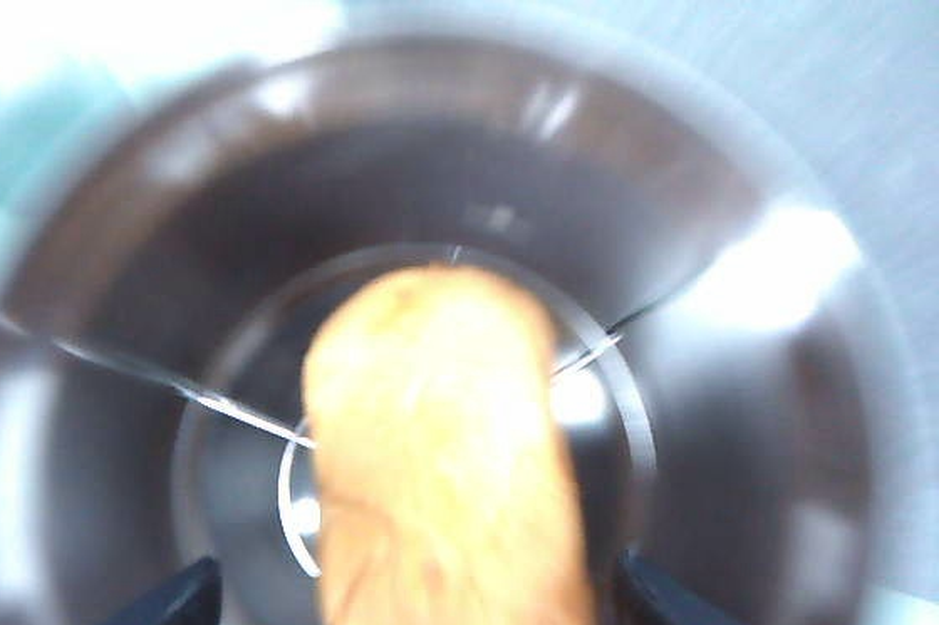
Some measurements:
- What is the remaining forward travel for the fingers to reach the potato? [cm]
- 0.7 cm
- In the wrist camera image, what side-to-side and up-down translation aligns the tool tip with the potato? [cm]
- Right 0.4 cm, up 1.0 cm
